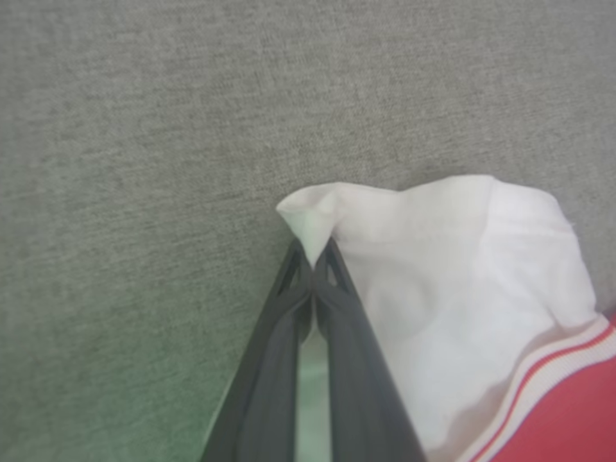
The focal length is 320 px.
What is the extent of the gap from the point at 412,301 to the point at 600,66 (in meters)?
0.148

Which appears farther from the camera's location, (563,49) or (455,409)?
(563,49)

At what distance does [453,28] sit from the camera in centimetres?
12.0

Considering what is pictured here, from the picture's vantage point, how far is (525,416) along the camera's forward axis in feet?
0.367

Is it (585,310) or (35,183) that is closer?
(35,183)

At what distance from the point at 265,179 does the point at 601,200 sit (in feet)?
0.486

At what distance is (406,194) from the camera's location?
0.108m

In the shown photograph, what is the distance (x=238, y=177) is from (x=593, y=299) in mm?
150

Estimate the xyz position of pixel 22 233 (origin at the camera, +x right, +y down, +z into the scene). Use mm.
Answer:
(-83, 1, 94)

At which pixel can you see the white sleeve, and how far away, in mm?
(466, 269), 107 mm

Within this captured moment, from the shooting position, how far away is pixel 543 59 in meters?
0.126

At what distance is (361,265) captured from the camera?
0.342 ft

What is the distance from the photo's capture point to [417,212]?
107mm

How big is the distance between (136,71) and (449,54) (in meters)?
0.114

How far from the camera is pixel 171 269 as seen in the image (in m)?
0.100

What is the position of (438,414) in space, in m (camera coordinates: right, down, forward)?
(0.045, 0.063, 0.105)

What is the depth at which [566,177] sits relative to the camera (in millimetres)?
125
